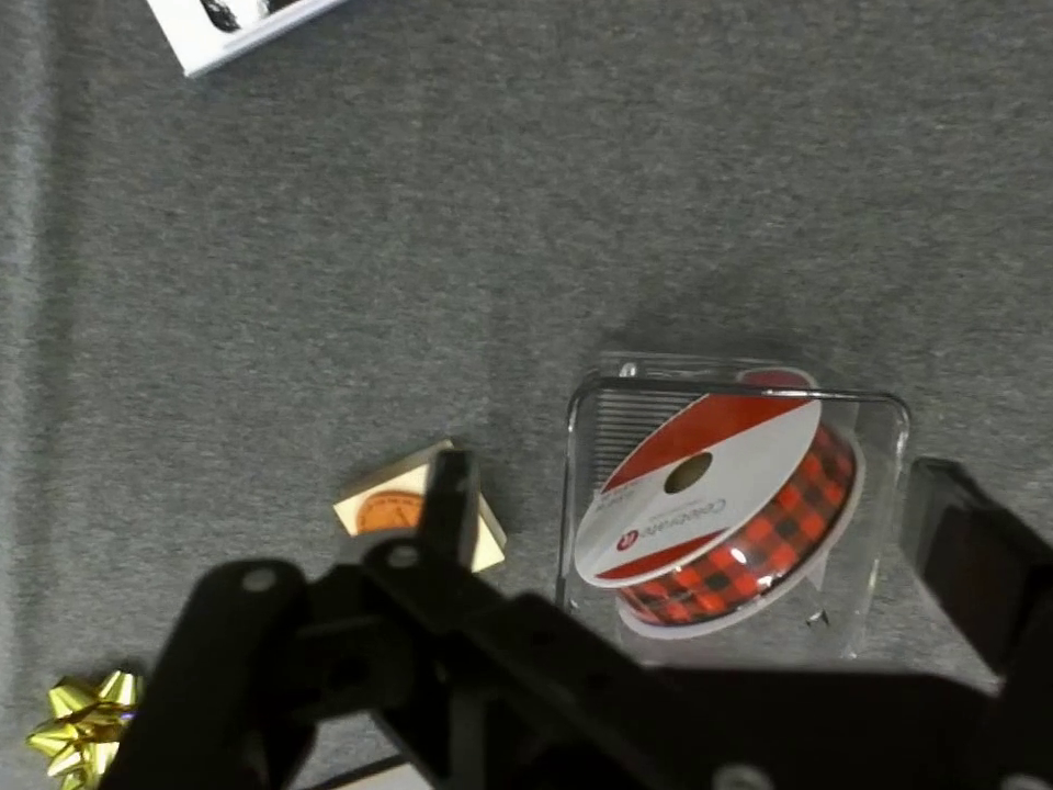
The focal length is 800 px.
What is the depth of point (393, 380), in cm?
31.7
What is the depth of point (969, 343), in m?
0.31
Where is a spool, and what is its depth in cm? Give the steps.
Position in the image: (719, 514)
Opposite edges: (617, 601), (830, 426)
Apparent size = sqrt((830 - 617)**2 + (601 - 426)**2) = 276 px
Real size ~ 8.4 cm
Depth = focal length * real size / apparent size = 800 * 8.4 / 276 = 24.3 cm
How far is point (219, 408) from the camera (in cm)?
32.2
